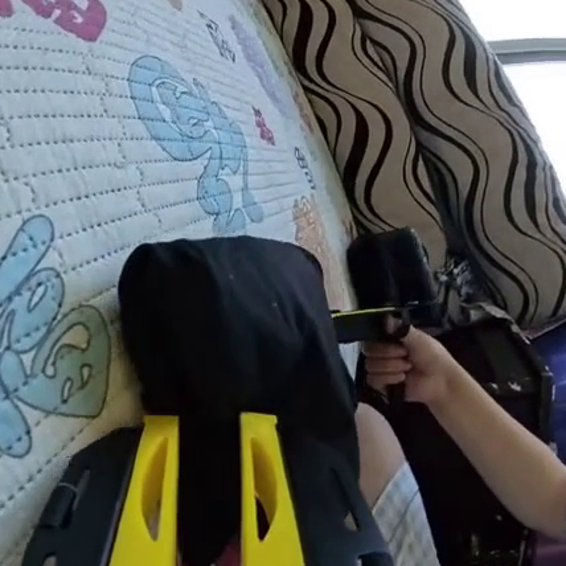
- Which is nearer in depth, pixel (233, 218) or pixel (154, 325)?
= pixel (154, 325)
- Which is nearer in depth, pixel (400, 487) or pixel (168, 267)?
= pixel (168, 267)
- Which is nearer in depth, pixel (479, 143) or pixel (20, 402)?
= pixel (20, 402)
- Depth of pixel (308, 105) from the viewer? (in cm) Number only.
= 97.5
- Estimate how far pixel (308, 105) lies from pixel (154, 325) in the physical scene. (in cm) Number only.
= 97.1
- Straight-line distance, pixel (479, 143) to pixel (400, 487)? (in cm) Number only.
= 91.3
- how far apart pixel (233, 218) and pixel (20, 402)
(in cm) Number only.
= 22.5
